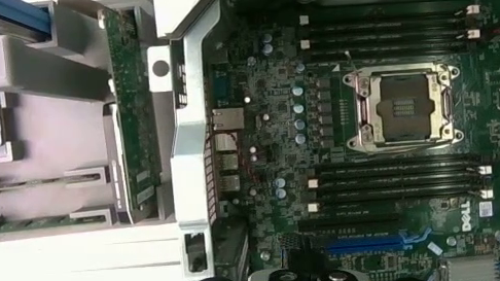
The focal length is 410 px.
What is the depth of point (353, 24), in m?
0.35
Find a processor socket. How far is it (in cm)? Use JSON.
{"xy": [402, 100], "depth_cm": 35.0}
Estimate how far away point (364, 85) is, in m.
0.35
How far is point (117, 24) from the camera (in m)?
0.30
